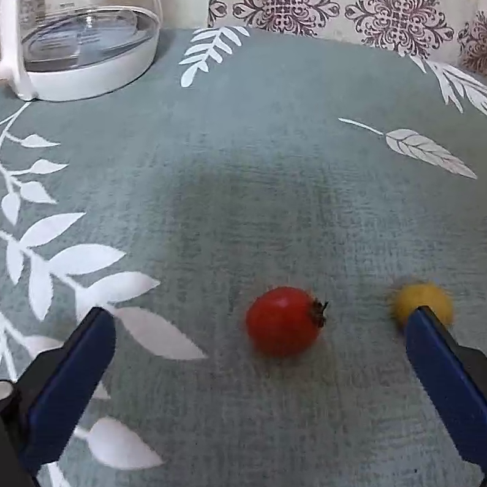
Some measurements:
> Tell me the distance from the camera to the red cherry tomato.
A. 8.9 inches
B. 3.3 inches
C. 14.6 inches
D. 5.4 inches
D
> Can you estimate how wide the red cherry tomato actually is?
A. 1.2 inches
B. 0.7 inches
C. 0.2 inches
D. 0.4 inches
A
